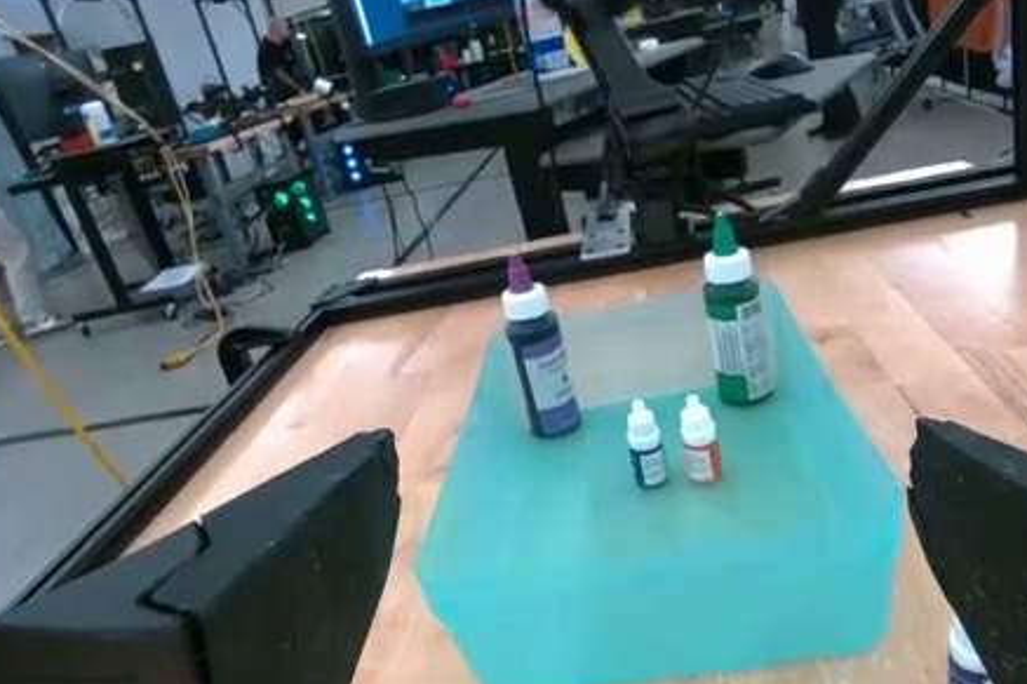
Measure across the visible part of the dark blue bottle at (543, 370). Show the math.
Physical span ≈ 12.0 cm
Edge pixels: (511, 257), (561, 434)
Span in pixels = √((561 − 511)² + (434 − 257)²) = 184 px
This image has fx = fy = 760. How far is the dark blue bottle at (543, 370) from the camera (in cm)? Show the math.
Distance from the camera = focal length × physical span ÷ span in pixels = 760 × 12.0 ÷ 184 = 49.6 cm
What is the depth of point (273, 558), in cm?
7.1
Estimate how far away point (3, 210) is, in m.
3.745
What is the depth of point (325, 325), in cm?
79.4
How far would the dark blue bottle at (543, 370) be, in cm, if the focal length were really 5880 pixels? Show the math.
Distance from the camera = focal length × physical span ÷ span in pixels = 5880 × 12.0 ÷ 184 = 383.5 cm
